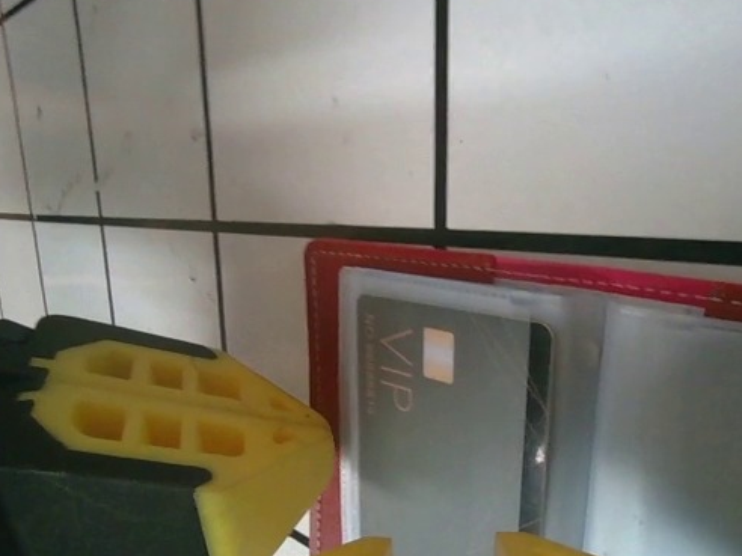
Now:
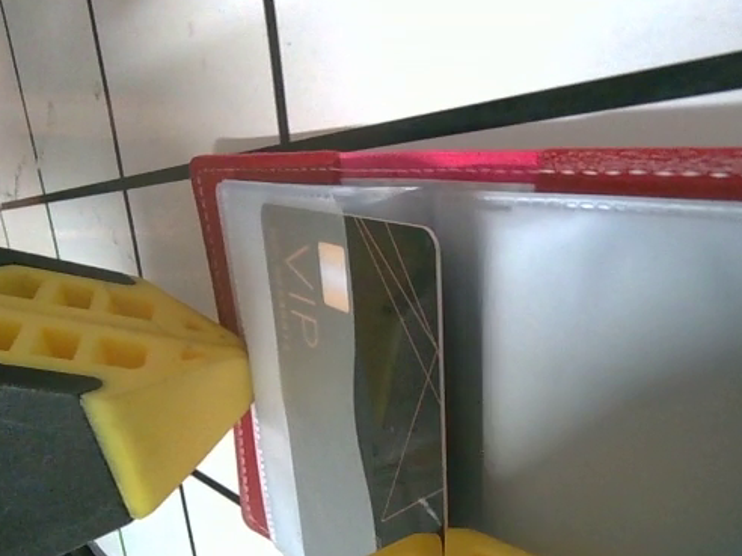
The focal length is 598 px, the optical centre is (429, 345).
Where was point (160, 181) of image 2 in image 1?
[264, 233]
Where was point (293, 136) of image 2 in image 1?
[451, 227]
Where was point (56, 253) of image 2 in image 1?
[106, 275]
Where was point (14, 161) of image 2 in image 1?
[63, 178]
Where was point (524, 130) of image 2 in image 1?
[733, 275]
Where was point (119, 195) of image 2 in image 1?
[207, 236]
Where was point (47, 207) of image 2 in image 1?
[102, 229]
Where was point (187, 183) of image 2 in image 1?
[299, 248]
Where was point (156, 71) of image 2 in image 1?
[279, 131]
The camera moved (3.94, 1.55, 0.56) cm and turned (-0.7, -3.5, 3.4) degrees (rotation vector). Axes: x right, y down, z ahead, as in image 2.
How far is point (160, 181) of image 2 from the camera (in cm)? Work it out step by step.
Match in image 1: (264, 233)
Lens distortion: small
Corrected for the turn = (264, 233) rotated by (0.7, 3.5, -3.4) degrees = (296, 236)
Disparity in x = 296 - 160 = 136 px
Pixels from centre = 296 - 429 = -133 px
Depth = (focal length * move right - pixels from centre * move ahead) / disparity = (598 * 3.94 - (-133) * 0.56) / 136 = (2356.12 - (-74.48)) / 136 = 2430.6 / 136 = 17.9 cm
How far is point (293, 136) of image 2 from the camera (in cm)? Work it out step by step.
Match in image 1: (451, 227)
Lens distortion: small
Corrected for the turn = (451, 227) rotated by (0.7, 3.5, -3.4) degrees = (480, 217)
Disparity in x = 480 - 293 = 187 px
Pixels from centre = 480 - 429 = 51 px
Depth = (focal length * move right - pixels from centre * move ahead) / disparity = (598 * 3.94 - 51 * 0.56) / 187 = (2356.12 - 28.56) / 187 = 2327.56 / 187 = 12.4 cm
